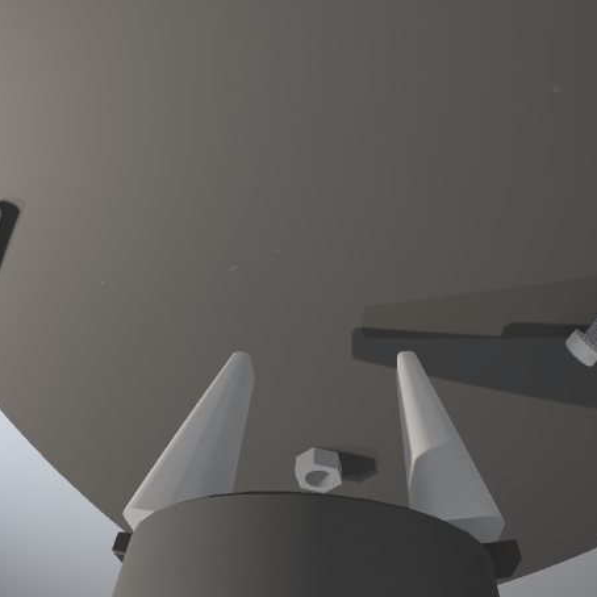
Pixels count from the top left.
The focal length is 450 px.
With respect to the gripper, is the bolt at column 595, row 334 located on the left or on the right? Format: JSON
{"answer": "right"}

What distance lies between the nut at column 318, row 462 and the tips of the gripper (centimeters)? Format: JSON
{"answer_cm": 6.7}

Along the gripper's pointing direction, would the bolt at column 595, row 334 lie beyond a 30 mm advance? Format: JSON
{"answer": false}

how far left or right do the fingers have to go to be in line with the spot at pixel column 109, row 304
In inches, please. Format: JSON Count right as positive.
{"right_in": -3.3}

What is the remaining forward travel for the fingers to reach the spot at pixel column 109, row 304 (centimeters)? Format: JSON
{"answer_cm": 2.1}

